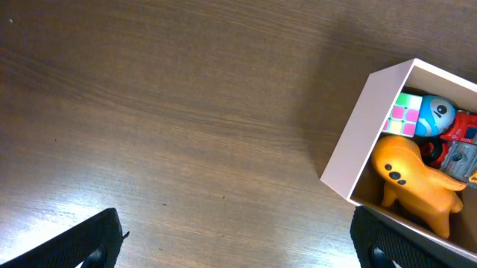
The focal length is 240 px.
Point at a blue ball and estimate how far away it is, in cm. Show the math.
Location: (437, 111)
Edge pixels: (432, 136), (441, 97)
Size in the image = sqrt((441 - 432)^2 + (136 - 97)^2) = 40 px
Actual size: about 5.4 cm
Distance = focal length * actual size / size in the image = 240 * 5.4 / 40 = 32.4 cm
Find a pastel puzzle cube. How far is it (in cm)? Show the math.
Location: (403, 116)
Edge pixels: (397, 134), (407, 94)
Size in the image = sqrt((407 - 397)^2 + (134 - 94)^2) = 41 px
Actual size: about 5.6 cm
Distance = focal length * actual size / size in the image = 240 * 5.6 / 41 = 32.8 cm
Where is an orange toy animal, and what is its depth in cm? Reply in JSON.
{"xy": [418, 185], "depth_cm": 32.1}
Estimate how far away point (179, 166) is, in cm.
39.7
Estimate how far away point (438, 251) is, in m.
0.06
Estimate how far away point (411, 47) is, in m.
0.38
